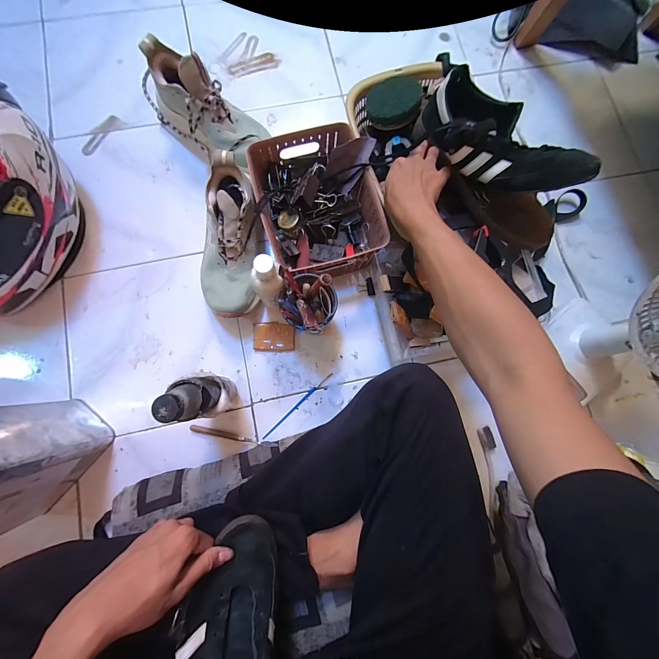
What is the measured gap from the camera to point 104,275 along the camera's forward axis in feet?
1.776

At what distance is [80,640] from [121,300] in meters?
0.463

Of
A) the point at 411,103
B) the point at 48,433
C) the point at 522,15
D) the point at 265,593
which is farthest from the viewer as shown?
the point at 522,15

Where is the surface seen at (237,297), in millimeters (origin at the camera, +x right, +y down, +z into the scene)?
(-152, -53, 478)

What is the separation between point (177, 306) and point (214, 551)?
39.1cm

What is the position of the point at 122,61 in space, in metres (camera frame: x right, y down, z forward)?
(-0.444, -0.577, 0.625)

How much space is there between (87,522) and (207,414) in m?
0.295

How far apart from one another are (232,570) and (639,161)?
1057mm

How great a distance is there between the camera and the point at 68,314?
53.0 centimetres

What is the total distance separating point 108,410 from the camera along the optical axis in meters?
0.503

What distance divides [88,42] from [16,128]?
407 mm

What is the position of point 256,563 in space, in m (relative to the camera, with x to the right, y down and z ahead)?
(-0.086, 0.275, 0.341)

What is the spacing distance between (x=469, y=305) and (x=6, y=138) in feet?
2.108

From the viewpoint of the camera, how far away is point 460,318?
31.2 cm

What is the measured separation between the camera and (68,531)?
472mm

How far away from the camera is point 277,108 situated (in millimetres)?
618

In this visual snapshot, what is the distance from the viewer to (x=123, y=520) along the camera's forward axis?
1.417ft

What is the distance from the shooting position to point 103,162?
0.586 m

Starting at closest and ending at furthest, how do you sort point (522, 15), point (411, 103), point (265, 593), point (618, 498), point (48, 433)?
point (618, 498), point (265, 593), point (48, 433), point (411, 103), point (522, 15)

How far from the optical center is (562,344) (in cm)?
49.9

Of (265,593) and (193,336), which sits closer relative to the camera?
(265,593)

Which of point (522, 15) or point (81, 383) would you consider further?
point (522, 15)

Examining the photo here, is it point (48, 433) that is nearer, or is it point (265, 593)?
point (265, 593)
